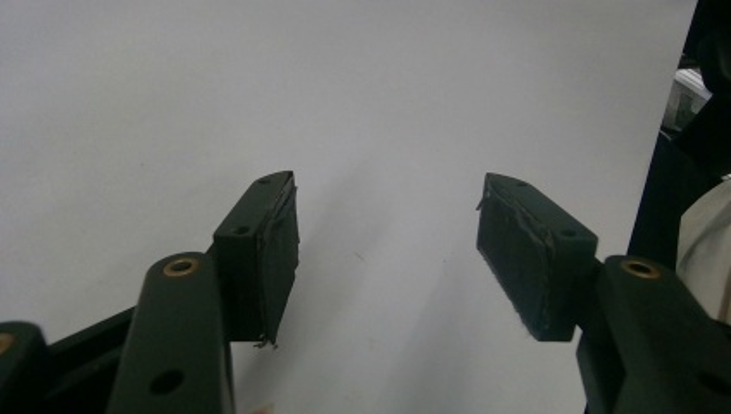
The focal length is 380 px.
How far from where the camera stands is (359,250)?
145 mm

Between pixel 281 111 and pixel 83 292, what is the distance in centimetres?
9.6

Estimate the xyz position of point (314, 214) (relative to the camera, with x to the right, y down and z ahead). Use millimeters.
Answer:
(-20, 3, 146)

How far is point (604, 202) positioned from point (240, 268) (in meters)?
0.18

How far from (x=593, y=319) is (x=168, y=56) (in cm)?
17.4

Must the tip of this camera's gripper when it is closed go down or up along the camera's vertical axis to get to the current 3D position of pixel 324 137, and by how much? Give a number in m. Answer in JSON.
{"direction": "up", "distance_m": 0.025}

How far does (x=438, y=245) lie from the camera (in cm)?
15.4

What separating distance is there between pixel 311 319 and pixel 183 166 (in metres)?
0.07

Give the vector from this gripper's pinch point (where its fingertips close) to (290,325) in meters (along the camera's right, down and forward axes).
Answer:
(-0.031, 0.045, 0.021)

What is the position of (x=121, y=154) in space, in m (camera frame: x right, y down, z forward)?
(-0.089, -0.019, 0.135)

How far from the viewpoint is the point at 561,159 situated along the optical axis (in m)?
0.19

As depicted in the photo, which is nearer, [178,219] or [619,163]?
[178,219]

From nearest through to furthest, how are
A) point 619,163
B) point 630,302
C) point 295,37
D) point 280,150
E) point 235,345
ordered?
point 630,302 < point 235,345 < point 280,150 < point 295,37 < point 619,163

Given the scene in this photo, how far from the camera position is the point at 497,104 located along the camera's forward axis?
193 mm

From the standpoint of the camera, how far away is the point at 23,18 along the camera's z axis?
0.14 metres

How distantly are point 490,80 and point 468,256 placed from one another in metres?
0.10

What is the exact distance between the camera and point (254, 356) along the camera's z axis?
0.12 meters

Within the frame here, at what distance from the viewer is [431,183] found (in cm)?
16.5

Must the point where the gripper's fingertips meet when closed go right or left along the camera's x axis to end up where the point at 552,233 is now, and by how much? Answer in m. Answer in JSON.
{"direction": "right", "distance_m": 0.033}

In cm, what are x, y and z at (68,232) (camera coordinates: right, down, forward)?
(-9.8, 0.8, 12.2)

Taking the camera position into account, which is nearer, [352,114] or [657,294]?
[657,294]

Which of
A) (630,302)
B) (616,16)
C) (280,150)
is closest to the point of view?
(630,302)

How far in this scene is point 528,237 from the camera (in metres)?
0.08

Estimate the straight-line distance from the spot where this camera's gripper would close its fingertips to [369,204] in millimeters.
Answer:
46

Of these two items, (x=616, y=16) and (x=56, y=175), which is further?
(x=616, y=16)

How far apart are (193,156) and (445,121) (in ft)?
0.37

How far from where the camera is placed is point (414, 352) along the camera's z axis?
0.445 feet
